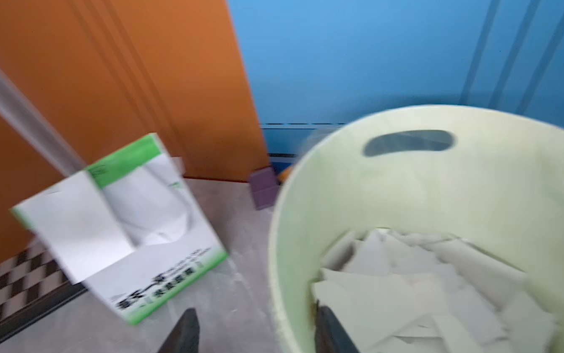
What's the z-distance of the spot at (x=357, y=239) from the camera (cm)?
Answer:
Its depth is about 42.0 centimeters.
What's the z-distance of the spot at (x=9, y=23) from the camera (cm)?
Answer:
Its depth is about 47.1 centimeters.
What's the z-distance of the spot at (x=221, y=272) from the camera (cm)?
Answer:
Its depth is about 53.6 centimeters.
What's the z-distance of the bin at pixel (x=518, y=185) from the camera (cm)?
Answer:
Its depth is about 28.8 centimeters.
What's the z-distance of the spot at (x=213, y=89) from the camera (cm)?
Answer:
Its depth is about 49.9 centimeters.
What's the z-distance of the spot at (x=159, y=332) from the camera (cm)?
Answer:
Its depth is about 48.6 centimeters.
